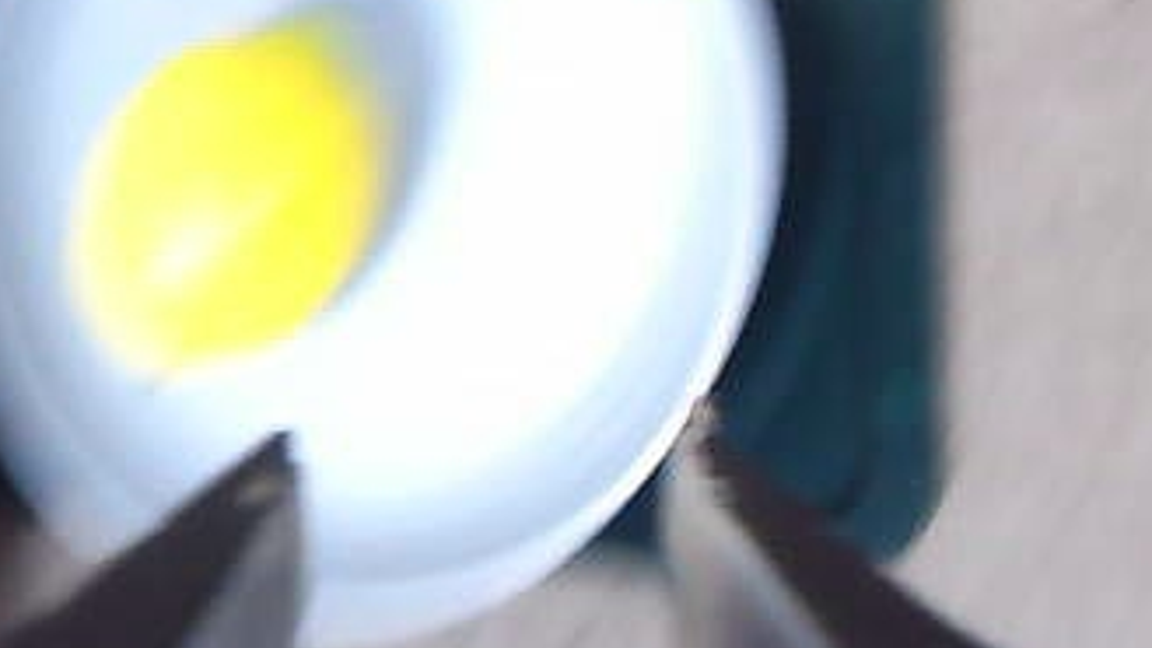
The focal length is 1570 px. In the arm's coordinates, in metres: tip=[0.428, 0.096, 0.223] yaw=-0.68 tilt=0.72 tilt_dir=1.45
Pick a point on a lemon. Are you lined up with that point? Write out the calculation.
Lemon: pixel (232, 180)
Where the gripper would land, going straight down: (917, 545)
Offset right in the picture: about -0.118 m
Offset up in the picture: about 0.067 m
Picture right, in the arm's axes = (cos(yaw), sin(yaw)) = (cos(-0.68), sin(-0.68)) = (0.778, -0.629)
Picture up, in the arm's axes = (-sin(yaw), cos(yaw)) = (0.629, 0.778)
Move = offset right * picture right + offset up * picture up = -0.118 * (0.778, -0.629) + 0.067 * (0.629, 0.778) = (-0.050, 0.126) m
Goal = tip + move = (0.428, 0.096) + (-0.050, 0.126) = (0.378, 0.222) m
Length of the move = sqrt((-0.050)^2 + 0.126^2) = 0.136 m
Lined up (within 0.02 m)? 0.136 >= 0.02, so no
